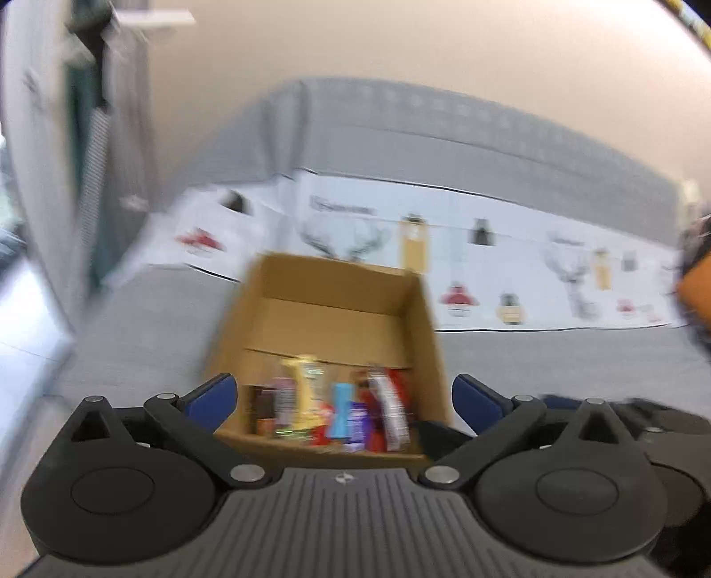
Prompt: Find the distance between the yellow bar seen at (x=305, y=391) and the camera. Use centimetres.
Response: I'd say 42.8 centimetres.

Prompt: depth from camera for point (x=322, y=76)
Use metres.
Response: It's about 0.679 metres away.

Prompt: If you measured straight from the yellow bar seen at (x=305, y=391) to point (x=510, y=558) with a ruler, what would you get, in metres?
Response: Estimated: 0.410 metres.

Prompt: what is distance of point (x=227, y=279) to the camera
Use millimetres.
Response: 485 millimetres or so.

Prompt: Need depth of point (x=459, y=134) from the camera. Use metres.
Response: Its depth is about 0.702 metres.

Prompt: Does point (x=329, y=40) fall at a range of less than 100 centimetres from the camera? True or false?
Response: True

